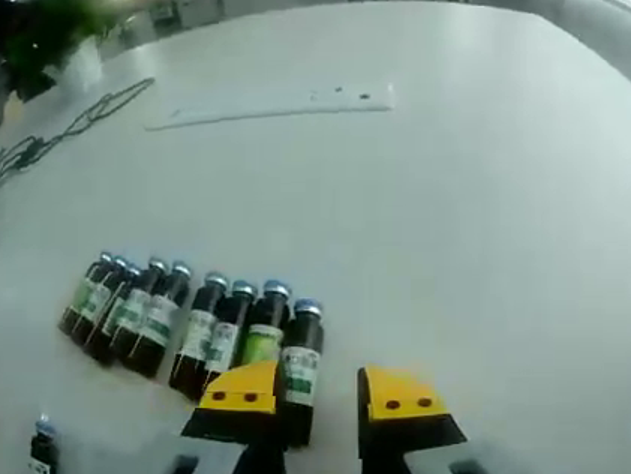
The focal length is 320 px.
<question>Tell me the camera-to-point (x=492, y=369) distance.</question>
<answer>Depth: 5.0 inches.</answer>
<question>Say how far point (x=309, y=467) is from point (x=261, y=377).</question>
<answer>roughly 2.5 inches</answer>
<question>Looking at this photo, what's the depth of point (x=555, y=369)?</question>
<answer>It's about 4.6 inches away.</answer>
